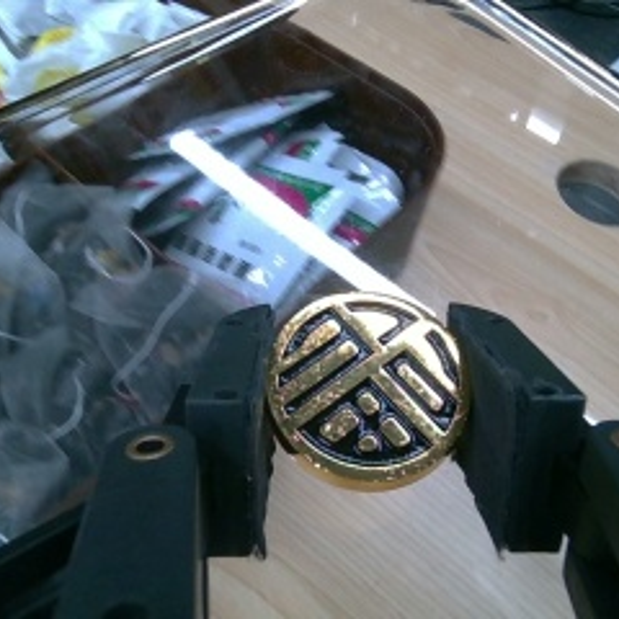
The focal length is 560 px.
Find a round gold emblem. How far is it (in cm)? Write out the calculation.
Location: (364, 385)
Edge pixels: (366, 295), (366, 488)
Apparent size = 488 - 295 = 193 px
Physical size ≈ 3.2 cm
Depth = focal length · physical size / apparent size = 560 · 3.2 / 193 = 9.3 cm
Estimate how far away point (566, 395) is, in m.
0.07
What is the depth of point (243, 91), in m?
0.29
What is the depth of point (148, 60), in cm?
26.9
